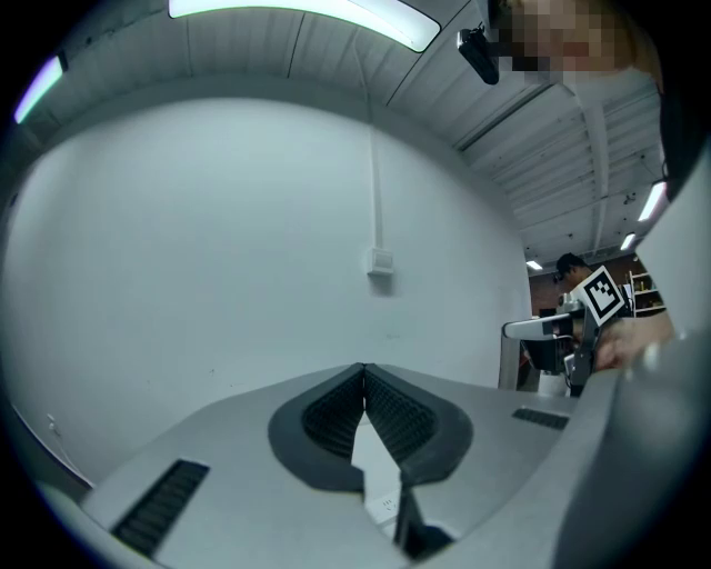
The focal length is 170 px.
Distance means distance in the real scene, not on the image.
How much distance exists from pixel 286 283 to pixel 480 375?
3.690 feet

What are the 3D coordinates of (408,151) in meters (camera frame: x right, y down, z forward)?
(0.304, -0.784, 0.817)

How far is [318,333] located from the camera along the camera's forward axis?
19.08 inches

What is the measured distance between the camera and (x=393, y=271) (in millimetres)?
628

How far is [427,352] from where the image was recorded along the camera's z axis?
0.638 m

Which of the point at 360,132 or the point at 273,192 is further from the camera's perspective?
the point at 360,132

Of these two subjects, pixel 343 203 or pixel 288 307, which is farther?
pixel 343 203

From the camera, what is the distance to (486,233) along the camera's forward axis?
3.363 feet

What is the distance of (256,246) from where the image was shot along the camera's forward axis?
1.467 feet

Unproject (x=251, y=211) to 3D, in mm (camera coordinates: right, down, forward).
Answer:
(-331, -227, 452)

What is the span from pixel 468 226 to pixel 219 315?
4.260 ft

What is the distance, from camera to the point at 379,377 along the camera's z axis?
0.090 m

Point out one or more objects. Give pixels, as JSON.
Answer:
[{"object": "strip", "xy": [386, 503]}]

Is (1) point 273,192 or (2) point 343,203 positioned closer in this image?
(1) point 273,192

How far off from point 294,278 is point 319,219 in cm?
21.8

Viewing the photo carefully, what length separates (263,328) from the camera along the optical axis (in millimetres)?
426

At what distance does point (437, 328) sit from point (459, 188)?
994mm

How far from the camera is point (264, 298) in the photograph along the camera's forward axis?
44.0 centimetres
